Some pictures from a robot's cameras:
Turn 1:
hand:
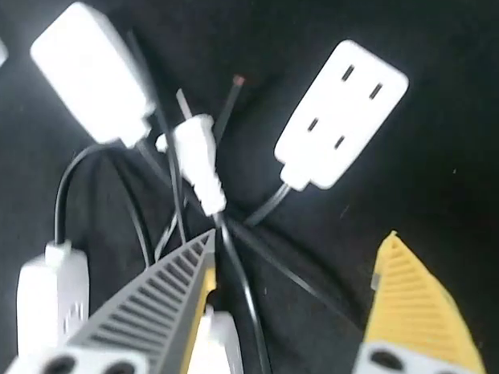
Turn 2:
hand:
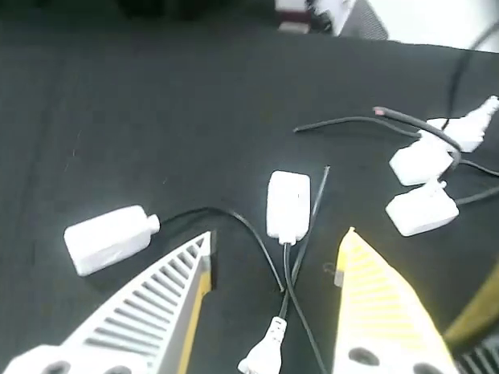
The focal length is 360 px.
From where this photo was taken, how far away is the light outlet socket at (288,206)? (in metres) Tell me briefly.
Estimated at 0.273 m.
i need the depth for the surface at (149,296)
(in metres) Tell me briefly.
Approximately 0.090 m.
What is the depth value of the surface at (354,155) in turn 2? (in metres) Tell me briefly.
Approximately 0.342 m.
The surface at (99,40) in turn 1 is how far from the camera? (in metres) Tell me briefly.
I'd estimate 0.144 m.
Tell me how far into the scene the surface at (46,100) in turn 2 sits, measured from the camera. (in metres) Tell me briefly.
It's 0.321 m away.
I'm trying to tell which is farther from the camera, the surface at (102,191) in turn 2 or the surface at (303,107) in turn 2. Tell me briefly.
It would be the surface at (303,107) in turn 2.
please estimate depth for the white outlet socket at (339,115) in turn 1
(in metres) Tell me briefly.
Its depth is about 0.137 m.
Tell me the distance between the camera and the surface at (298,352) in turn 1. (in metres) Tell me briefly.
I'd say 0.181 m.
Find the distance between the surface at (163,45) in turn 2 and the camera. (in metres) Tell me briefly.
Estimated at 0.392 m.
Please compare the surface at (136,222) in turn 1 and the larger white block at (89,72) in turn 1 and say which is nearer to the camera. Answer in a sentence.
The closer one is the larger white block at (89,72) in turn 1.
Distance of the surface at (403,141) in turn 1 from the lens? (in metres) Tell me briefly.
Looks like 0.154 m.
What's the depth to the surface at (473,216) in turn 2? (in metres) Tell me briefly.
0.321 m from the camera.
